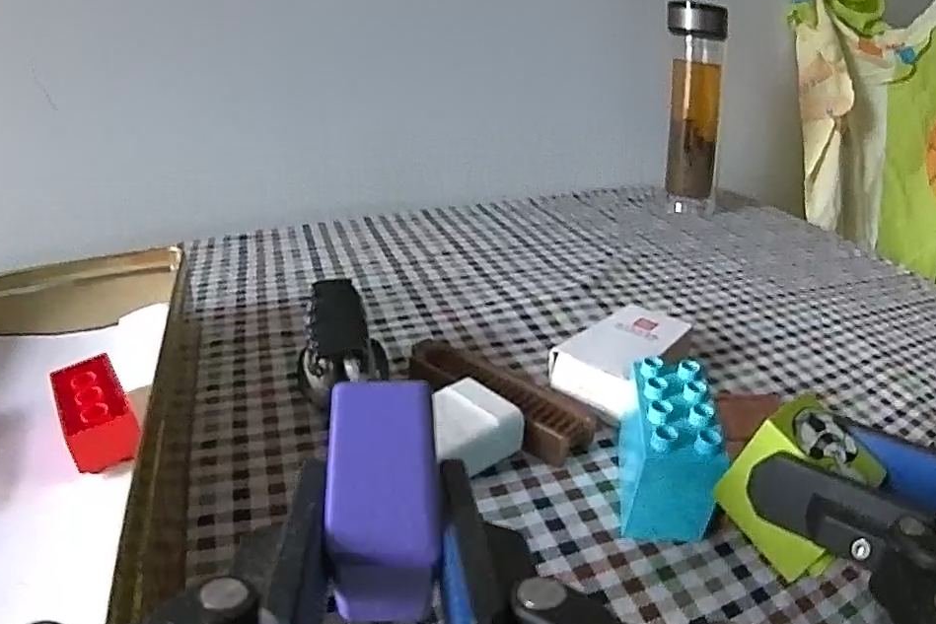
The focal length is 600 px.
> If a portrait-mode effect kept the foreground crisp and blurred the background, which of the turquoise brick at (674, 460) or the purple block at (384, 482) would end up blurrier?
The turquoise brick.
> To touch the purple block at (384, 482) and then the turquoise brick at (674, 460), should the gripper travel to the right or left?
Right.
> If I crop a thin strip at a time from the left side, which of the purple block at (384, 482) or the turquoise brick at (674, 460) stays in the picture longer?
The turquoise brick.
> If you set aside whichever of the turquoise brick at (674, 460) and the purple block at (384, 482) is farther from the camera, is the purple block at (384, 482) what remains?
Yes.
